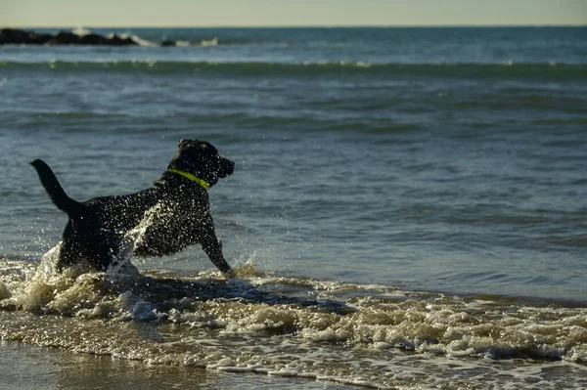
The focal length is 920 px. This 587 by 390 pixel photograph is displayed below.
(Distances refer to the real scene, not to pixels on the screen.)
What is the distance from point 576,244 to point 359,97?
12.4m

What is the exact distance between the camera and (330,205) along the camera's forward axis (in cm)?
943

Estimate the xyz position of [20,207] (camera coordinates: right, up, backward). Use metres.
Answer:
(-2.72, -0.13, -9.20)

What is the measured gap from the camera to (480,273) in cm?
697

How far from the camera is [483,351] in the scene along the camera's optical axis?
16.5ft

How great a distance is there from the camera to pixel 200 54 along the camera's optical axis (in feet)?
168

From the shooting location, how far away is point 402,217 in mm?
8883

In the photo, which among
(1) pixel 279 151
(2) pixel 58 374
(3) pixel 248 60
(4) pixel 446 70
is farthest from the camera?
(3) pixel 248 60

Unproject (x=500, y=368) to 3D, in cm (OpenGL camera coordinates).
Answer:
(108, -91, -480)

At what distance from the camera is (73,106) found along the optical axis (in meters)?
19.0

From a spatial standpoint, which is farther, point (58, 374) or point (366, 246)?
point (366, 246)

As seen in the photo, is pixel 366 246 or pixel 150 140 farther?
pixel 150 140

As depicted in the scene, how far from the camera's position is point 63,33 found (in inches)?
2458

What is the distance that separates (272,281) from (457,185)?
4.26 metres

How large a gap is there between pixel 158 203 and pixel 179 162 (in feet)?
1.18

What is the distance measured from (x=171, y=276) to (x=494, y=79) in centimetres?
1839

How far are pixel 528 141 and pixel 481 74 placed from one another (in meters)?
12.0

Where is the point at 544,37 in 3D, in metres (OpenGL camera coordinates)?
(21.19, 13.30, -78.00)

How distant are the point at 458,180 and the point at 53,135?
7.36 m

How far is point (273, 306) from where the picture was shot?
5938 millimetres

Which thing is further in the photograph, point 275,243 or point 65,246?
point 275,243

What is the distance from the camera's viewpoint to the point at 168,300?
6.15m

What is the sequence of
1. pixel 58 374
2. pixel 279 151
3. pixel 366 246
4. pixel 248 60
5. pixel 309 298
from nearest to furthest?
pixel 58 374 → pixel 309 298 → pixel 366 246 → pixel 279 151 → pixel 248 60
